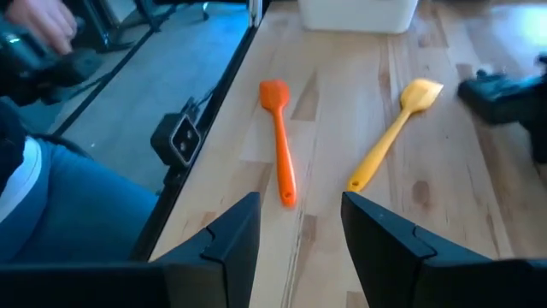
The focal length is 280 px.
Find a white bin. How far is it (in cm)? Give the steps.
Pixel: (382, 16)
Opposite edges: (302, 16), (412, 16)
Size in pixels = 412 - 302 = 110 px
Physical size ≈ 17.6 cm
Distance from the camera = focal length × physical size / size in pixels = 280 × 17.6 / 110 = 44.8 cm
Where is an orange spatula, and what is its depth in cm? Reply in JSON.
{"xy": [274, 88], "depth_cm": 38.5}
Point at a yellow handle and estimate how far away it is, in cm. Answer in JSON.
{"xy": [367, 168], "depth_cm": 28.5}
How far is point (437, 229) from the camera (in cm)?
24.6
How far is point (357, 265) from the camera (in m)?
0.089
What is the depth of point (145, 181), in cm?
136.3
